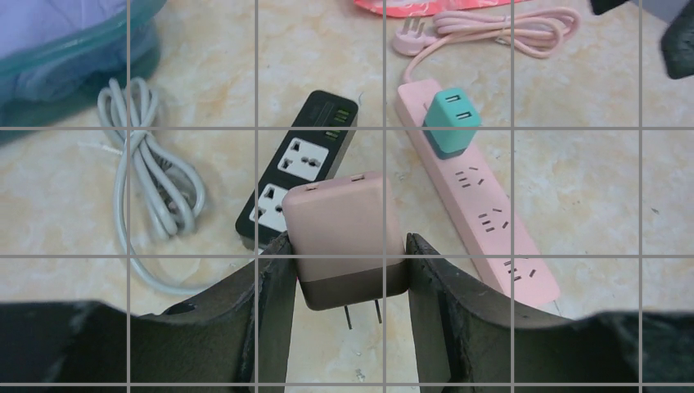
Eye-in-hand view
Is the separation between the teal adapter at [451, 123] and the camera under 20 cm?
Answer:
no
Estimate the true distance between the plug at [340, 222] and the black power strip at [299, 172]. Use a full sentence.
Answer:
The Euclidean distance from the plug at [340, 222] to the black power strip at [299, 172] measures 18 cm.
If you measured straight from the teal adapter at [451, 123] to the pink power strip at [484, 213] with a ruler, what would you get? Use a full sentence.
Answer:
The distance separating the teal adapter at [451, 123] and the pink power strip at [484, 213] is roughly 8 cm.
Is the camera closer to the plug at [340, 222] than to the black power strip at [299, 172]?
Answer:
yes
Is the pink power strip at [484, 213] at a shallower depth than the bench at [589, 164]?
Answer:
yes
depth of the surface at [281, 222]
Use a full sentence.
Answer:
Looking through the camera, the surface at [281, 222] is about 27 cm away.
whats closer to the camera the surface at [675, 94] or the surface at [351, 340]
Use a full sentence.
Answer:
Between the surface at [351, 340] and the surface at [675, 94], the nearer to the camera turns out to be the surface at [351, 340].
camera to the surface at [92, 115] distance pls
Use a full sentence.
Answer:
The surface at [92, 115] is at a depth of 34 cm.
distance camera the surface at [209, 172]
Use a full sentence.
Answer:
The surface at [209, 172] has a depth from the camera of 32 cm.
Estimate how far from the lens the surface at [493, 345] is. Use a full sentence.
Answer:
Relative to the camera, the surface at [493, 345] sits at a depth of 6 cm.
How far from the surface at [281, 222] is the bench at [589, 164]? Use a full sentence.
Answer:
The vector from the bench at [589, 164] to the surface at [281, 222] has a length of 31 cm.
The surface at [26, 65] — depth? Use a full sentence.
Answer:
The depth of the surface at [26, 65] is 28 cm.
